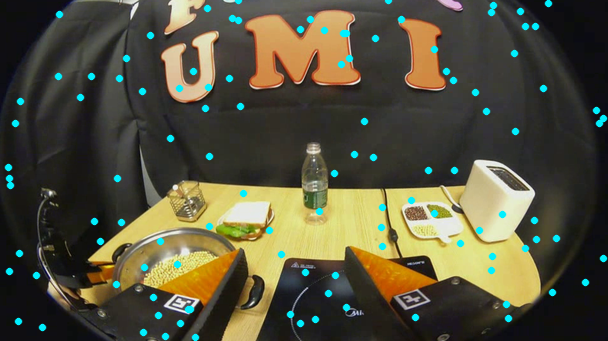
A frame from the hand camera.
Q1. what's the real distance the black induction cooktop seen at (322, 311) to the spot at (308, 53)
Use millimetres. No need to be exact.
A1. ~707 millimetres

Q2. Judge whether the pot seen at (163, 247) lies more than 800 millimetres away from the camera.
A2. no

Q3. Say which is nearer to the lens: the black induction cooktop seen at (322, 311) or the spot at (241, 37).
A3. the black induction cooktop seen at (322, 311)

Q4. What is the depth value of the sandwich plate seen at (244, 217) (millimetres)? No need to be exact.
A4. ~470 millimetres

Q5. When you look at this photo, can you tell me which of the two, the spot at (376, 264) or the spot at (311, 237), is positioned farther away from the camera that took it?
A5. the spot at (311, 237)

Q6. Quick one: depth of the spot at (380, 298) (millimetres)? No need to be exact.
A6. ~77 millimetres

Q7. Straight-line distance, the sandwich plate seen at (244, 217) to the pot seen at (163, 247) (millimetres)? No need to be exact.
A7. ~217 millimetres

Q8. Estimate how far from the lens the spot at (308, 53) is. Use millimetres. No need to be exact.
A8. ~523 millimetres

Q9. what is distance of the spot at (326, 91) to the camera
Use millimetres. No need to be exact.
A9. ~577 millimetres

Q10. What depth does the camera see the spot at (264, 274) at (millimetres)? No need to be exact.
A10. ~351 millimetres

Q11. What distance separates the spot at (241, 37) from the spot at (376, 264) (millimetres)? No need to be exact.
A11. ~740 millimetres

